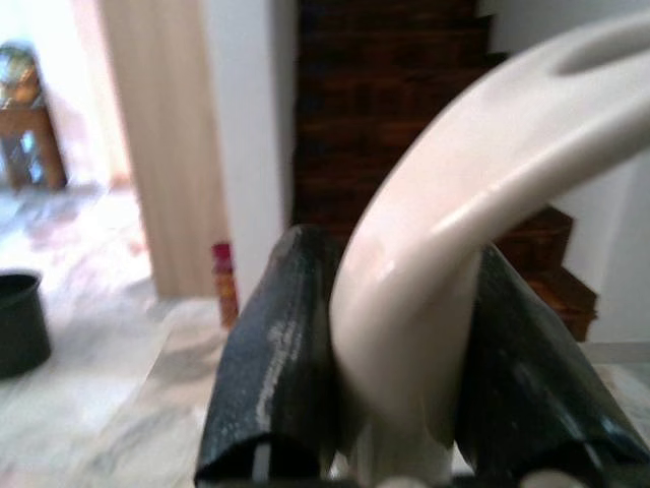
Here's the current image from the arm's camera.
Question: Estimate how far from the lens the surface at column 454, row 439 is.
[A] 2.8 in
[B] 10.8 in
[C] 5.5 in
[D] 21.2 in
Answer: [A] 2.8 in

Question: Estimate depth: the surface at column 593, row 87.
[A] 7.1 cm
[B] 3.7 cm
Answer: [A] 7.1 cm

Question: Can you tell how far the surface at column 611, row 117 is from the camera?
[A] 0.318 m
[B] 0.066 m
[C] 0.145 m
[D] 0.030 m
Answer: [B] 0.066 m

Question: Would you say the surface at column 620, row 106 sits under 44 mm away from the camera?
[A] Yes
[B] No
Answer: [B] No

